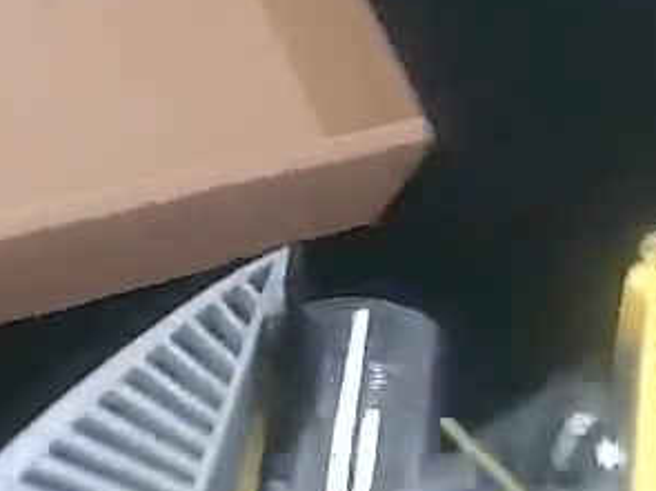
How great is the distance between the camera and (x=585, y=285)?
1.117 feet

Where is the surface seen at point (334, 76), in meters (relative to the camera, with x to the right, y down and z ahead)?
(0.002, -0.055, 0.329)

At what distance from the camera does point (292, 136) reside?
0.338 meters

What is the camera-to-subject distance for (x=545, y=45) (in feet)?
1.302

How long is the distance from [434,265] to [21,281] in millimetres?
131

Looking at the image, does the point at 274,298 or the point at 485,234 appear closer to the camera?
the point at 274,298

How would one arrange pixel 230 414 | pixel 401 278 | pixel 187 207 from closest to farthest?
1. pixel 230 414
2. pixel 187 207
3. pixel 401 278

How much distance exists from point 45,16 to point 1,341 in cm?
11.7

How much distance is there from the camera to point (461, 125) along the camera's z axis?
365mm

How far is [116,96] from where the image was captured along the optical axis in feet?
1.079

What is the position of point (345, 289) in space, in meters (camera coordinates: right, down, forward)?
(0.006, 0.014, 0.315)

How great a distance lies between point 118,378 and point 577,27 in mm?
342

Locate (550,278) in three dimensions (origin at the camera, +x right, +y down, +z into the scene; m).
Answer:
(0.075, 0.012, 0.339)

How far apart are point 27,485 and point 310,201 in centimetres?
19.9

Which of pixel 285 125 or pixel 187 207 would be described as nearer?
pixel 187 207

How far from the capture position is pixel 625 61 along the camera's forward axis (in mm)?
405

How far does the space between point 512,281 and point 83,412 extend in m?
0.249

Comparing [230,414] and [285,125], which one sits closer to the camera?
[230,414]

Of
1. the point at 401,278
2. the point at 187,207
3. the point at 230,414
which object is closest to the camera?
the point at 230,414

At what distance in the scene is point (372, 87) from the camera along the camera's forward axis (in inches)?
12.18

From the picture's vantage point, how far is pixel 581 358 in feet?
1.062

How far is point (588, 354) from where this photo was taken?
1.068ft

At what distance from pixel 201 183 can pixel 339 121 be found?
3.59 inches
